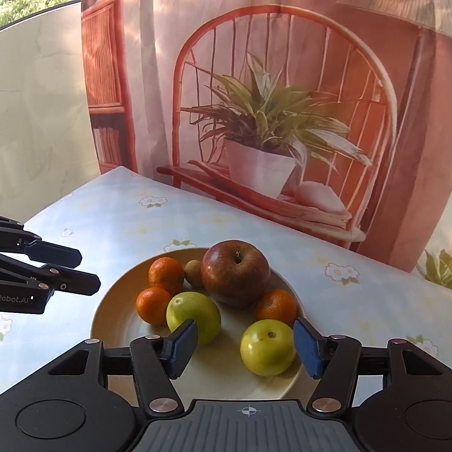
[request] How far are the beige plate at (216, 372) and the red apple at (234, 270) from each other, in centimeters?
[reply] Approximately 9.1 cm
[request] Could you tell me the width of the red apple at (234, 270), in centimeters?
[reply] Approximately 6.4 cm
